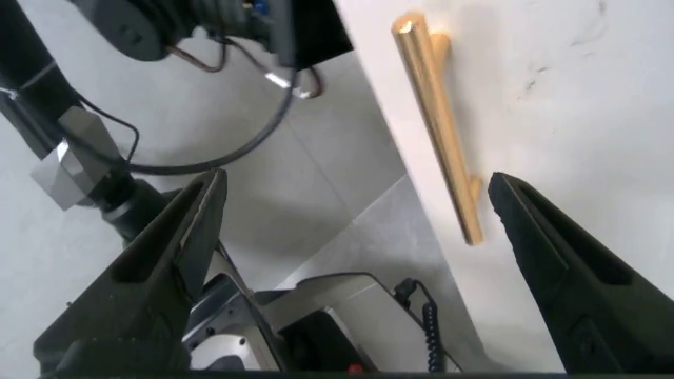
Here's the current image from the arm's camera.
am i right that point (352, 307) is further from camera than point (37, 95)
Yes.
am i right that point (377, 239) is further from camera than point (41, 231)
Yes.
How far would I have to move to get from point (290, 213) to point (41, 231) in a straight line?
My estimate is 52.2 centimeters.
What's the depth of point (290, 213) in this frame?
91.9 centimeters or so.
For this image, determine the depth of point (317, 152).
Estimated at 84.7 centimeters.
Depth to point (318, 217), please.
Depth: 97.3 centimeters.
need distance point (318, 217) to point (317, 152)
That's roughly 21.2 centimeters.
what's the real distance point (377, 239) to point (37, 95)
Straight line: 75.3 centimeters.
